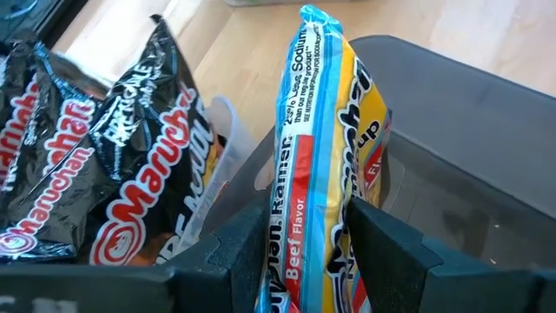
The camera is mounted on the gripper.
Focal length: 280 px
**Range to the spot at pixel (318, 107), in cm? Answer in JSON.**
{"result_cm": 9.5}

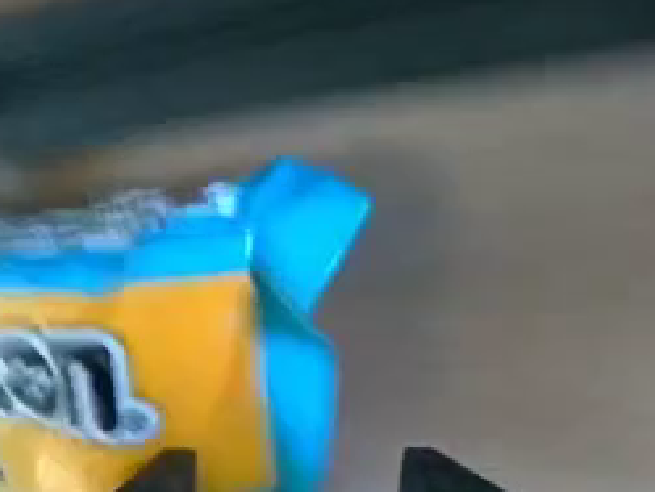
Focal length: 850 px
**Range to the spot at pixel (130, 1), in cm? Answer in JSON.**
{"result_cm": 10.6}

